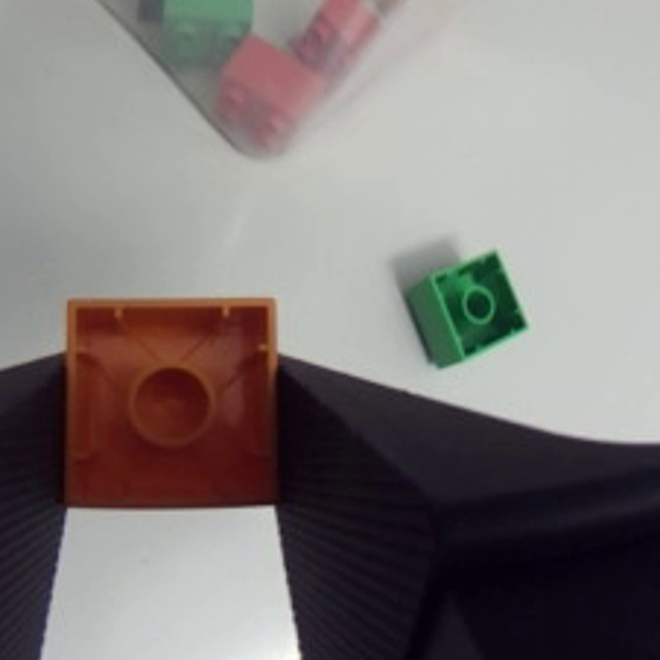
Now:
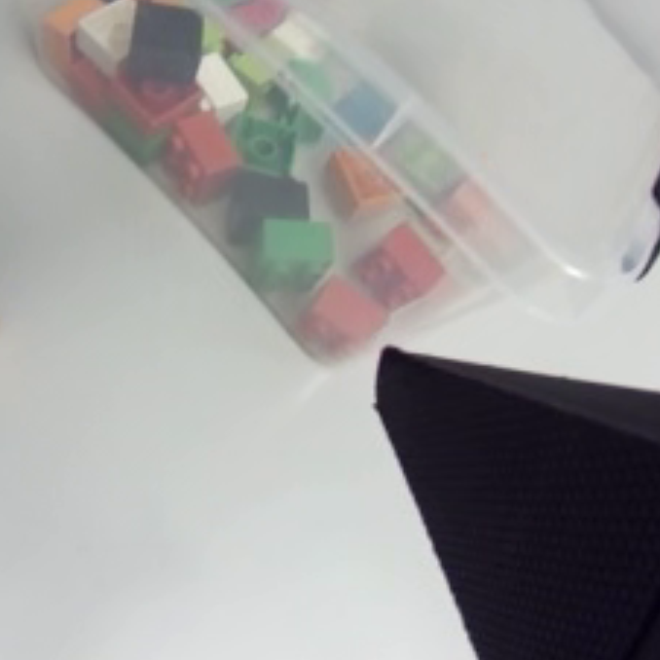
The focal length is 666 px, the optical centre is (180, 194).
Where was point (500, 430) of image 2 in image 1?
on the gripper
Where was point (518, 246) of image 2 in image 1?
out of view
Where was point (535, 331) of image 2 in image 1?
[531, 153]
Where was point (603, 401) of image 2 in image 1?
on the gripper
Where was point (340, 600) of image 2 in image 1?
hidden
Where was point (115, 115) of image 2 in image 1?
out of view
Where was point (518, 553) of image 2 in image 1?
on the gripper
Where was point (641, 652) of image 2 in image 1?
on the gripper
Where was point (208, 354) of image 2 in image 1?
[107, 147]
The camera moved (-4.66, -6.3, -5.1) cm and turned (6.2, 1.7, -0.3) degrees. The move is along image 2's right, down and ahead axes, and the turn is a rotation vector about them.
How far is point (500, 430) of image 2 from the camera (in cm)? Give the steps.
Match in image 1: it moves with the camera, so can't triangulate
Estimated depth: about 7.3 cm
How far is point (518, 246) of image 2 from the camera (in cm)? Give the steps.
Match in image 1: out of view, so can't triangulate
Estimated depth: about 13.4 cm
